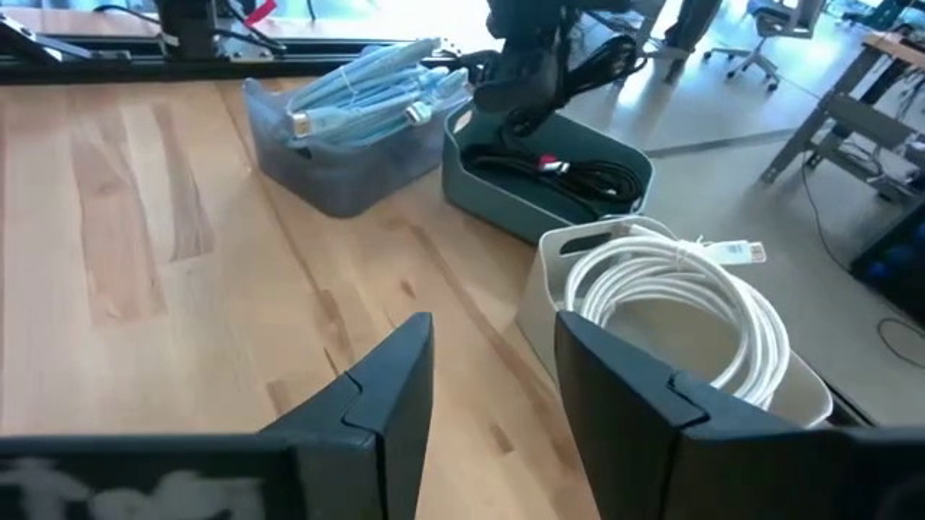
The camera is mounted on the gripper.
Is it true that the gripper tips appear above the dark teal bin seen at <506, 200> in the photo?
no
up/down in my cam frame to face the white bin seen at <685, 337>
down
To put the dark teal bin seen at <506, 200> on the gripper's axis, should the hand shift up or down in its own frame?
down
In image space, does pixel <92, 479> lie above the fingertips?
no
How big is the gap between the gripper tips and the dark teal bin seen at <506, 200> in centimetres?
34.4 centimetres
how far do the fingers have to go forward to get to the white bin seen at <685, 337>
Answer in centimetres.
24.9 centimetres
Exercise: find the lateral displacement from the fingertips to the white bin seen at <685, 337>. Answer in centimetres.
right 17.8 centimetres
